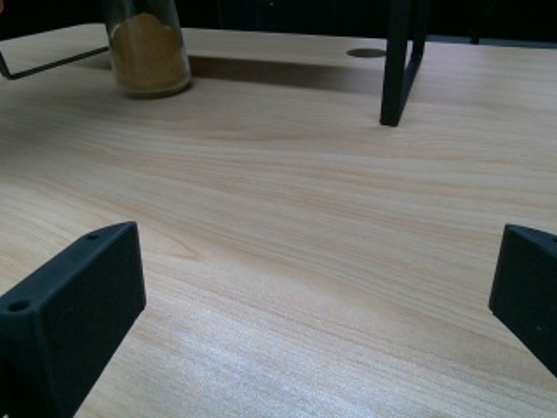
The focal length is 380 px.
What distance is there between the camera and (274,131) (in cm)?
33.2

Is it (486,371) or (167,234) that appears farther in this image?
(167,234)

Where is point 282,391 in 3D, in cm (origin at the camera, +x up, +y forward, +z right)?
(-6.9, 14.2, 0.2)

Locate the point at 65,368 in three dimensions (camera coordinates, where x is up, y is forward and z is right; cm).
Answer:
(-2.7, 6.3, -3.6)

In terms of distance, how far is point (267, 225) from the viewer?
22.4 centimetres

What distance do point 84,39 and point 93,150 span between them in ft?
1.575

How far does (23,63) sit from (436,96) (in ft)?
1.850

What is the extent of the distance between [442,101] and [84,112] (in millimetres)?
361

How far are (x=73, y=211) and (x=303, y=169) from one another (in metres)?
0.156

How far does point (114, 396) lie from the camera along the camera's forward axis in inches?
5.58

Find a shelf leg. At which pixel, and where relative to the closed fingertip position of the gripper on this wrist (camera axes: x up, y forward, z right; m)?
[401, 60], offset (0.129, 0.191, 0.089)

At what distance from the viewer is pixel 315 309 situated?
0.173 metres

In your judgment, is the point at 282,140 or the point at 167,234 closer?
the point at 167,234

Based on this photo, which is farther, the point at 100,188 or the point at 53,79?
the point at 53,79

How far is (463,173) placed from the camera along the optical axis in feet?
0.872

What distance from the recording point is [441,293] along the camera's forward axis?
17.8 centimetres

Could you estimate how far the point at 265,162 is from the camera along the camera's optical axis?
11.25 inches

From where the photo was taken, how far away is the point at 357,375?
14.6 centimetres
